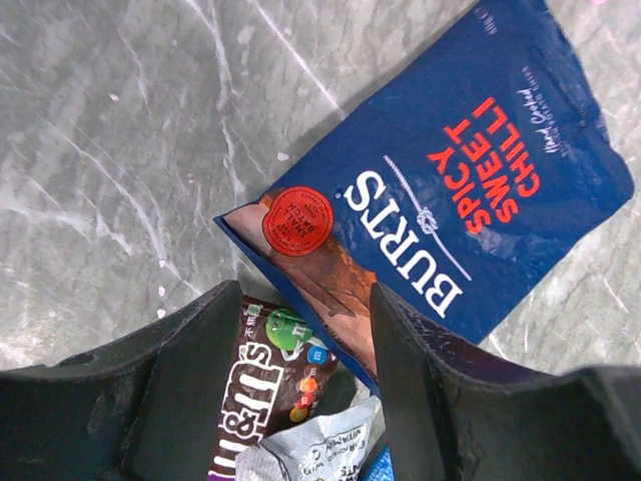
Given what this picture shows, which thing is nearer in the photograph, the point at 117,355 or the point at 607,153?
the point at 117,355

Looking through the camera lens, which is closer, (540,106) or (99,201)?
(99,201)

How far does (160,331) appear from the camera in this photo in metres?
0.094

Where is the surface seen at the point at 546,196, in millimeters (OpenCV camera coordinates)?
(117, -24, 201)

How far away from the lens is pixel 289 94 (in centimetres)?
17.8

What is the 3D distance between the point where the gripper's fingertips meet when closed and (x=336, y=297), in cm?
2.2

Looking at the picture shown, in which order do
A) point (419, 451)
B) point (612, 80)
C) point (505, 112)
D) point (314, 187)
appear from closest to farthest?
point (419, 451) < point (314, 187) < point (505, 112) < point (612, 80)

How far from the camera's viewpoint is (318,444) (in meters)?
0.178

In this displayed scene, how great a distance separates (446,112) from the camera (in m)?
0.179

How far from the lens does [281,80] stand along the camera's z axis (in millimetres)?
176

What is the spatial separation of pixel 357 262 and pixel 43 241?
13.7 cm

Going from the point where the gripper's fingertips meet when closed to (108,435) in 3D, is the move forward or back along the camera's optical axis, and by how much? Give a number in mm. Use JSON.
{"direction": "back", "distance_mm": 89}

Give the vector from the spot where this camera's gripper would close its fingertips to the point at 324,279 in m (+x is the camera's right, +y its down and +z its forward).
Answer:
(0.001, -0.003, 0.019)

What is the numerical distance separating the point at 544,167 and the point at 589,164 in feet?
0.103

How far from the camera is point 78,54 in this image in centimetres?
15.9

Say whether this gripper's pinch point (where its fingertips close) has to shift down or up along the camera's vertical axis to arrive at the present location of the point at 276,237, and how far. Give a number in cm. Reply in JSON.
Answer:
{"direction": "up", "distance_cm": 2.1}

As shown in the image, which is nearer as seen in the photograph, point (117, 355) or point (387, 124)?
point (117, 355)

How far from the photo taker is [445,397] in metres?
0.060

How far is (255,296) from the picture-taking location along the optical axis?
0.629ft

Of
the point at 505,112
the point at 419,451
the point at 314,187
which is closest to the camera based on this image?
the point at 419,451

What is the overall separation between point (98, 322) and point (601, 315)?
0.279 metres

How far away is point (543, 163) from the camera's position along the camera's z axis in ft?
0.646

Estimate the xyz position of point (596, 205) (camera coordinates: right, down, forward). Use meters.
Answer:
(0.151, -0.020, 0.211)

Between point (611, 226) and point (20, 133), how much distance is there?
0.302 meters

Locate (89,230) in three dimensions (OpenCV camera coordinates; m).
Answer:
(-0.102, -0.005, 0.172)

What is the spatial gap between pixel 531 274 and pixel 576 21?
131 millimetres

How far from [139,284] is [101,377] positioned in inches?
5.08
